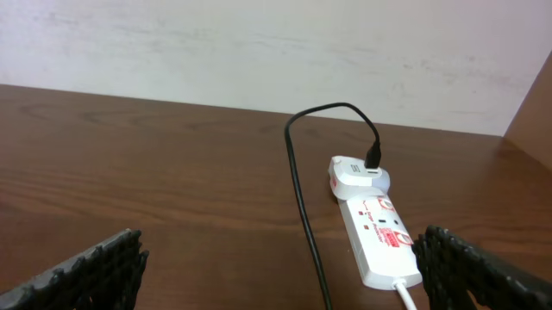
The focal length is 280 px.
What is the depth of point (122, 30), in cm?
53.3
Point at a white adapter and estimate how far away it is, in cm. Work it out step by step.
Location: (380, 238)
Edge pixels: (353, 158), (396, 289)
Apparent size = √((396 - 353)² + (289 - 158)²) = 138 px
True size ≈ 15.8 cm
Distance = focal length · true size / apparent size = 280 · 15.8 / 138 = 32.1 cm
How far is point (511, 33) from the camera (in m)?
0.54
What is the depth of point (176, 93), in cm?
60.2
